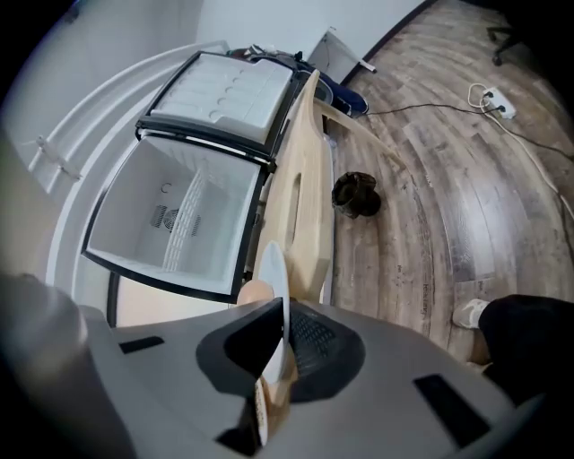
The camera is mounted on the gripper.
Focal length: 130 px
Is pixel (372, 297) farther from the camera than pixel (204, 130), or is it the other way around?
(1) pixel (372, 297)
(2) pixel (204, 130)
(1)
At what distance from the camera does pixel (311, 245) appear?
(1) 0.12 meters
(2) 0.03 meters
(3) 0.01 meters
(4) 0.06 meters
(1)
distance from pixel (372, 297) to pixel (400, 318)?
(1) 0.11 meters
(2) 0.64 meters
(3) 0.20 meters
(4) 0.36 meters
(3)
